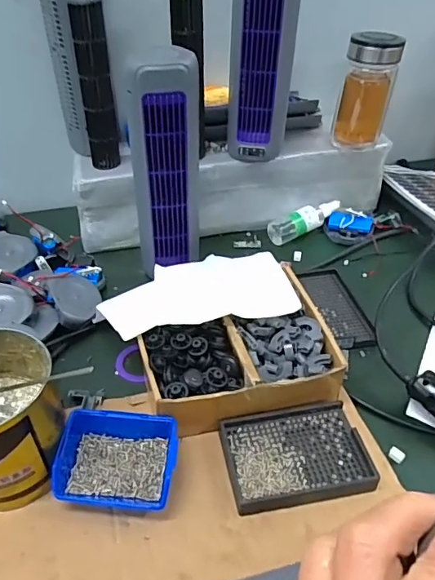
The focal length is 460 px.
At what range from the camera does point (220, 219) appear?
75.9 cm

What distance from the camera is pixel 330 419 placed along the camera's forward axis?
49.5cm

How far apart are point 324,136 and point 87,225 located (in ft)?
1.360

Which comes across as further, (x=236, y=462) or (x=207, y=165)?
(x=207, y=165)

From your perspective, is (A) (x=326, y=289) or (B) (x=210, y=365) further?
(A) (x=326, y=289)

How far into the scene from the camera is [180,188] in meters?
0.585

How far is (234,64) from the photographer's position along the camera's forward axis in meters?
0.628

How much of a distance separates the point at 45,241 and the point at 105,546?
1.352 ft

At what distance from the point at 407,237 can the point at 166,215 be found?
0.407m

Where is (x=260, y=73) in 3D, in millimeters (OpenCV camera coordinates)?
(57, -290, 625)

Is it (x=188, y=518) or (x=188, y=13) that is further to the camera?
(x=188, y=13)

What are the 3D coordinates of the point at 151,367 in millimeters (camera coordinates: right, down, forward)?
(-67, 78, 466)

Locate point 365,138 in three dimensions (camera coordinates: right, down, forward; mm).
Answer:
(226, -234, 734)

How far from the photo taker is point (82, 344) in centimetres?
57.5

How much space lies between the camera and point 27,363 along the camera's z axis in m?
0.457

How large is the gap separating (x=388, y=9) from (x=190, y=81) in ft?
4.447

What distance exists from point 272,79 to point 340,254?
0.893 feet

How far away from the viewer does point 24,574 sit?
384 millimetres

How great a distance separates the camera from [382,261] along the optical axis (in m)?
0.722

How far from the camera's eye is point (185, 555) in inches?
15.94

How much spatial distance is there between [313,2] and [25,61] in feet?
3.024

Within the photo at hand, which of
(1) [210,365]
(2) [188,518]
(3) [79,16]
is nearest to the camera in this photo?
(2) [188,518]

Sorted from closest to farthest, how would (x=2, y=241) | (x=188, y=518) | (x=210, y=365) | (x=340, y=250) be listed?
(x=188, y=518) → (x=210, y=365) → (x=2, y=241) → (x=340, y=250)
